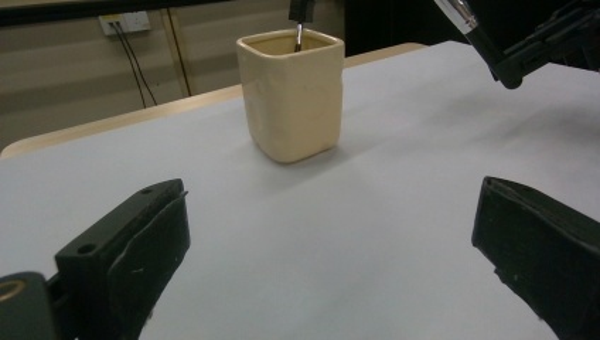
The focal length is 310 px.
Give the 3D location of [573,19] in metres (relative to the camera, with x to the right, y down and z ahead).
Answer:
(0.264, -0.146, 0.296)

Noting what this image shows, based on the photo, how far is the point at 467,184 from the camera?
278 mm

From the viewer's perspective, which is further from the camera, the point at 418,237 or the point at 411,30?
the point at 411,30

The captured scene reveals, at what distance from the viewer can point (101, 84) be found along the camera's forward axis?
1.254 metres

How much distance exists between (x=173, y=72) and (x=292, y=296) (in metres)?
1.448

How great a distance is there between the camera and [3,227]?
25.6 cm

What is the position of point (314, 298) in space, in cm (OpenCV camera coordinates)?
(0.9, 8.1, 19.4)

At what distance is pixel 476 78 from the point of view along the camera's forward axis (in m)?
0.481

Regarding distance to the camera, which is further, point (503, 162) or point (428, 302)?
point (503, 162)

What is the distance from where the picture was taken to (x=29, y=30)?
1.062 m

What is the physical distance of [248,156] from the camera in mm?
326

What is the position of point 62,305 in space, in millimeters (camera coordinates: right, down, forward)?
(-43, 25, 55)

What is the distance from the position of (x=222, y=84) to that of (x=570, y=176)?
1.527 meters

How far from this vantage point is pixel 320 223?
0.246 meters

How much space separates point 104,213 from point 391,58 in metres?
0.519

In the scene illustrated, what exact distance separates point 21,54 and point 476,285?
1488mm

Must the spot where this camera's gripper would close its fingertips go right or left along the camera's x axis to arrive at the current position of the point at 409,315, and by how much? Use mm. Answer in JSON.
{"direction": "right", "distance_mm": 56}

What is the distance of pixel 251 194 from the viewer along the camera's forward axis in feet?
0.910

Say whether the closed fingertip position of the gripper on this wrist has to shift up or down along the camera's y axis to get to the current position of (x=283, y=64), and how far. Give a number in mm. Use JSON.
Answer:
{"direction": "up", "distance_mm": 91}

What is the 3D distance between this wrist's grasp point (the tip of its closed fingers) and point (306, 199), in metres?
0.158

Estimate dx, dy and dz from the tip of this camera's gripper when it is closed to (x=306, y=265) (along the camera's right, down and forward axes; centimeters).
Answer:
(-0.6, 5.9, 10.1)

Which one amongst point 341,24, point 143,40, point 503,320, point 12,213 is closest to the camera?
point 503,320

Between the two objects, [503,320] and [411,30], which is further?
[411,30]

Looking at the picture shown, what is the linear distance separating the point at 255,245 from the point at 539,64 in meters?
0.309

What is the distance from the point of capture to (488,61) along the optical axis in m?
0.304

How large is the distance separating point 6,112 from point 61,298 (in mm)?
1506

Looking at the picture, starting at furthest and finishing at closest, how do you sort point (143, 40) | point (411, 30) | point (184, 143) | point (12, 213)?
1. point (411, 30)
2. point (143, 40)
3. point (184, 143)
4. point (12, 213)
